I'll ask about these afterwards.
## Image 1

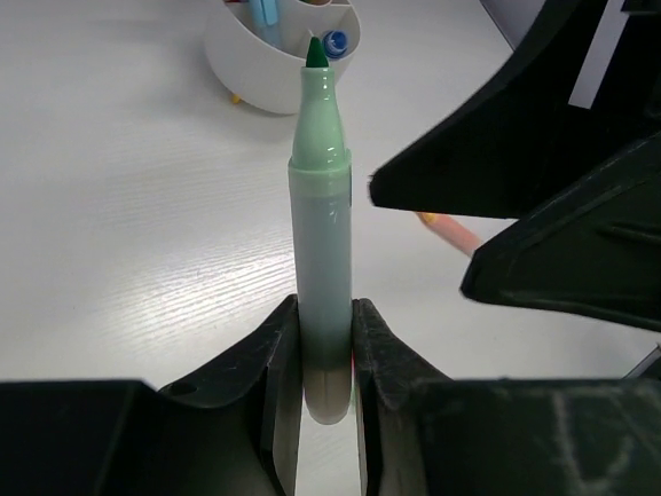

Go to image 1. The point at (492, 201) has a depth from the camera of 17.9 centimetres.
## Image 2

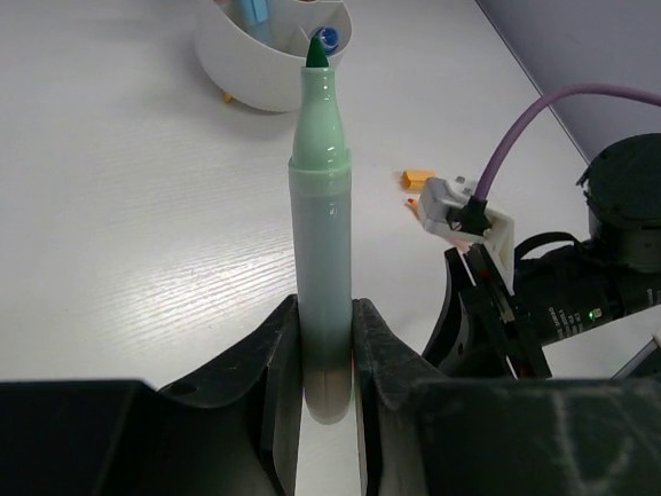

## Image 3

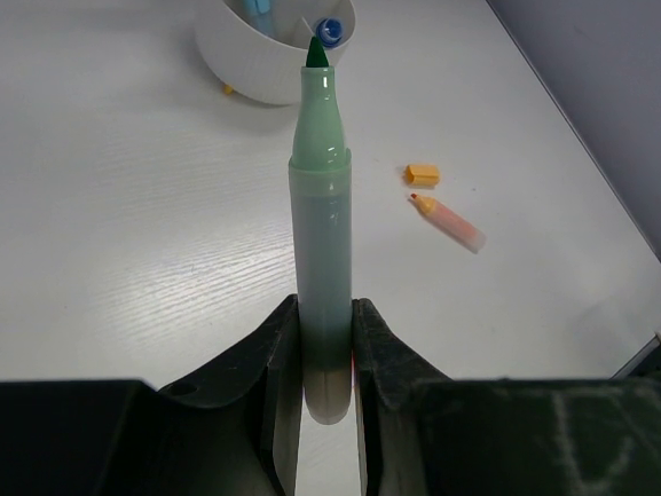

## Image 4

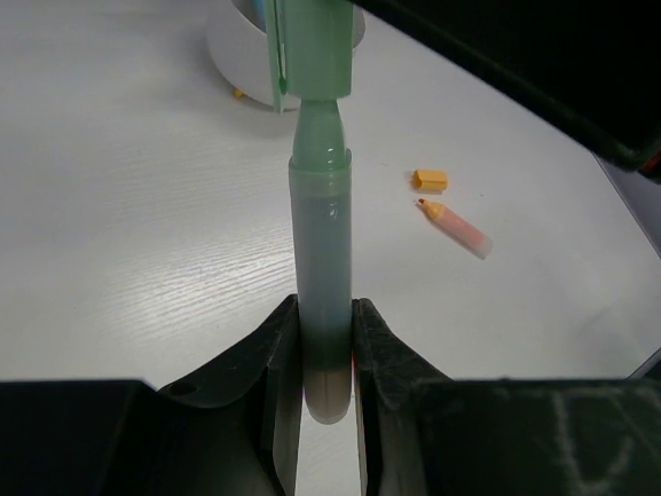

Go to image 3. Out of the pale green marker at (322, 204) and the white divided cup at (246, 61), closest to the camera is the pale green marker.
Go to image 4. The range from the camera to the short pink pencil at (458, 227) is 50.5 centimetres.
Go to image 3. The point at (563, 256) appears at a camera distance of 58.1 centimetres.
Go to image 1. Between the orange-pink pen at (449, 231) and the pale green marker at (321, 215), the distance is 43.5 centimetres.
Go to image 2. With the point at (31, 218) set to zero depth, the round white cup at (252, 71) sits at 8.2 centimetres.
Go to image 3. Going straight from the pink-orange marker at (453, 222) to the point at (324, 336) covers 41.6 centimetres.
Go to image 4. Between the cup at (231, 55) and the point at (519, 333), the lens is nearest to the cup at (231, 55).
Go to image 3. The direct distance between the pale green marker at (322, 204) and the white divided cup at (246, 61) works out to 36.2 centimetres.
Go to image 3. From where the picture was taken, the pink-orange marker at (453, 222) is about 50.7 centimetres away.
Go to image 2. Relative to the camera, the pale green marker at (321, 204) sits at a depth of 10.3 centimetres.
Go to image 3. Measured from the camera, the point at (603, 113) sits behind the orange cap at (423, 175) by 22.9 centimetres.
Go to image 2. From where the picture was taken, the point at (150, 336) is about 34.0 centimetres away.
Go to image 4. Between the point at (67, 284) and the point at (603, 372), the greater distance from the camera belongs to the point at (603, 372).
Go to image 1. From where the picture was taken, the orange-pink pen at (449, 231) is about 51.2 centimetres away.
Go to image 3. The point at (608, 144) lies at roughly 74.8 centimetres from the camera.
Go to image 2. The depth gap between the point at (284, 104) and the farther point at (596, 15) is 24.8 centimetres.
